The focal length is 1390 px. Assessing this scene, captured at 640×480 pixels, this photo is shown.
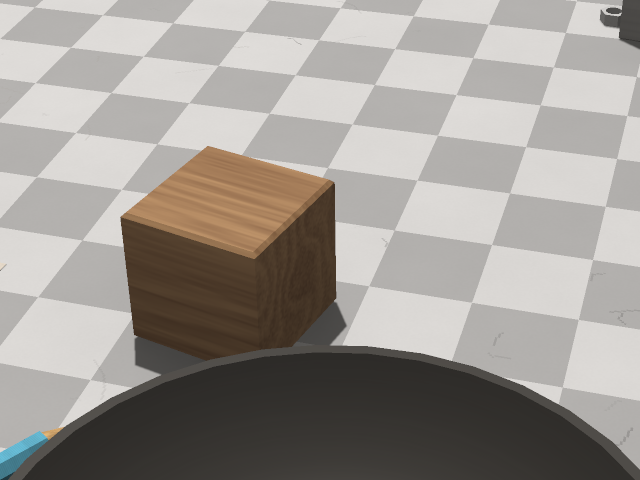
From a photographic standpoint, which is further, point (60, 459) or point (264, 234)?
point (264, 234)

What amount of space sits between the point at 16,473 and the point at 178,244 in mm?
89

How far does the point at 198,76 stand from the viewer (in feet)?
1.811

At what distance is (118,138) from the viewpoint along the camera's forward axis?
0.512 m

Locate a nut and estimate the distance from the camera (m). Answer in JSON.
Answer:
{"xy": [611, 16], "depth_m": 0.580}

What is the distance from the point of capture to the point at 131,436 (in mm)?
338

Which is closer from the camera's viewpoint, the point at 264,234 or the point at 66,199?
the point at 264,234

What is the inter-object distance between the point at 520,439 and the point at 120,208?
0.188m

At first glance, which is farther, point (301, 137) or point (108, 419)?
point (301, 137)

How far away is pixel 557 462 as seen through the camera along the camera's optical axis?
0.330m

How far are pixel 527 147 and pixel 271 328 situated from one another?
0.501ft

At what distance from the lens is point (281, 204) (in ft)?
1.282

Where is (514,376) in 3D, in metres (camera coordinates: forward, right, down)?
(0.395, 0.055, 0.039)

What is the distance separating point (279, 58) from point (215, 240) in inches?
7.94

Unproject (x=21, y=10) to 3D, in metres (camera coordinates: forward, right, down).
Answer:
(0.607, -0.130, -0.100)

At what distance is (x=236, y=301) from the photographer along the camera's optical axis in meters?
0.383

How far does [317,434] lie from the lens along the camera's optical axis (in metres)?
0.351

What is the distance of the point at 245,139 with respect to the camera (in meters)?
0.510
